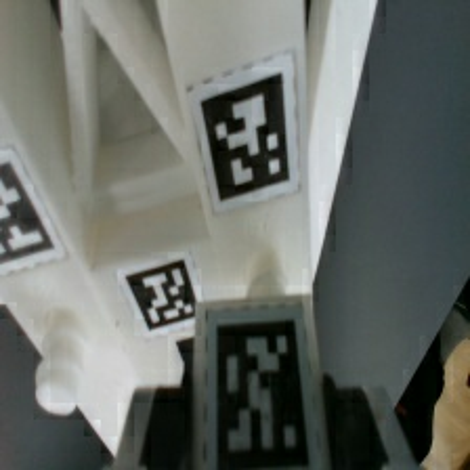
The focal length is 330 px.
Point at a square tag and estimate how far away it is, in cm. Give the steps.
Position in the image: (246, 120)
Opposite edges: (199, 144), (296, 123)
Apparent size = √((296 − 199)² + (144 − 123)²) = 99 px
Actual size ≈ 2.6 cm
Distance = focal length × actual size ÷ apparent size = 330 × 2.6 ÷ 99 = 8.7 cm
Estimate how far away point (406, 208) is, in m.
0.26
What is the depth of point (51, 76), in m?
0.10
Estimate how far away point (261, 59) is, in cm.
8.1
